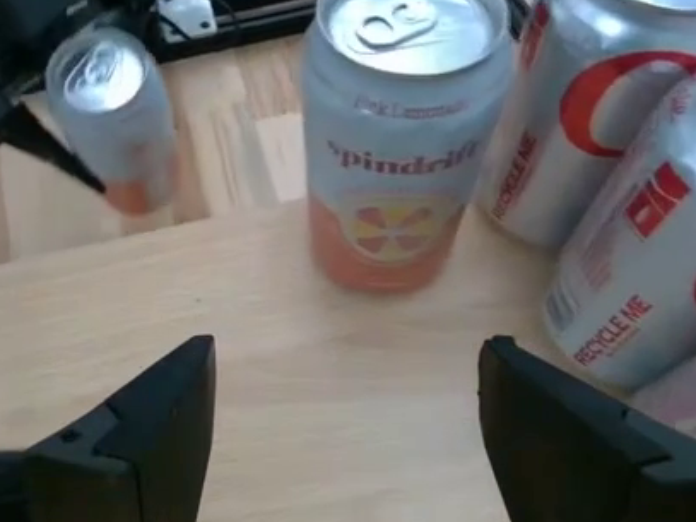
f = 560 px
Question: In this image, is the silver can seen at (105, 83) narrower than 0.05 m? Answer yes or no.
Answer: no

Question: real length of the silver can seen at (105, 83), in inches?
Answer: Approximately 4.8 in.

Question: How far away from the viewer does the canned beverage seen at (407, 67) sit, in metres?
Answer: The canned beverage seen at (407, 67) sits about 0.150 m away.

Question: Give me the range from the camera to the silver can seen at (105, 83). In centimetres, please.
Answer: Somewhere near 29.2 cm.

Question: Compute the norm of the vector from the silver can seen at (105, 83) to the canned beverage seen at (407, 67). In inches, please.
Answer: Just about 7.8 in.

